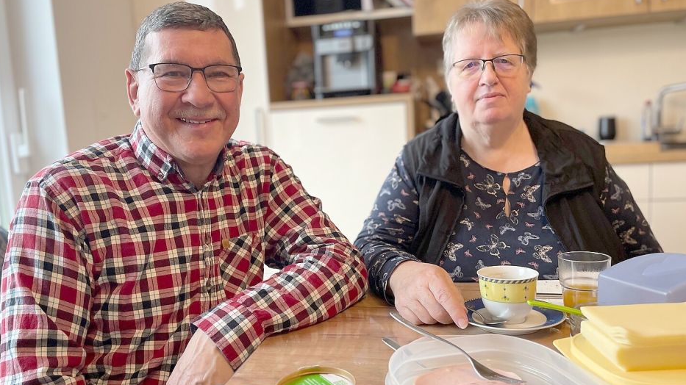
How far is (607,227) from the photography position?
1390 millimetres

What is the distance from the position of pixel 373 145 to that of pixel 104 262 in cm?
193

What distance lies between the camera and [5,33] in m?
2.27

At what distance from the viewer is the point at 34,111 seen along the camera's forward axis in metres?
2.32

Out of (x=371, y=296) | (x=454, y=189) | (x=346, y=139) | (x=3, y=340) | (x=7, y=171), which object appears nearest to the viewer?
(x=3, y=340)

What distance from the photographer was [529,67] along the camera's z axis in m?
1.48

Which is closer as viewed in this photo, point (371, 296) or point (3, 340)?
point (3, 340)

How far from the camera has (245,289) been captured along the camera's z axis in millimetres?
1059

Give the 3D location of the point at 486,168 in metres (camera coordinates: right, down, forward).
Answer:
(0.38, -0.06, 1.47)

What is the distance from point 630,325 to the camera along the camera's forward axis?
69cm

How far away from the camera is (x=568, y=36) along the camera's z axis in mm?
3046

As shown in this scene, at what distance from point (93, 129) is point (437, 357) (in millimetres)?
2187

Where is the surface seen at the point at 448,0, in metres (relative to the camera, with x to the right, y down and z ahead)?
(0.53, -0.96, 2.79)

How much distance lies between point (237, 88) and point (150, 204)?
0.31 meters

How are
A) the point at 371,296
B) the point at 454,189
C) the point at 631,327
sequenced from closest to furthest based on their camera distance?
the point at 631,327 < the point at 371,296 < the point at 454,189

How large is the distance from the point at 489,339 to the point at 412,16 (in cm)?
256

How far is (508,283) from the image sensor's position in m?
0.89

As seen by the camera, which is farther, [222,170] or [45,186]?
[222,170]

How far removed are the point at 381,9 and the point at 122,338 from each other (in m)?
2.33

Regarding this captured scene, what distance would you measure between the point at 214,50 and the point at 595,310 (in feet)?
2.71

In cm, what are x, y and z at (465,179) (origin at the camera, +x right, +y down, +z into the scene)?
(32, -3, 145)

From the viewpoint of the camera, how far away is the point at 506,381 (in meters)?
0.69

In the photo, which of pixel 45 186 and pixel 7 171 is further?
pixel 7 171
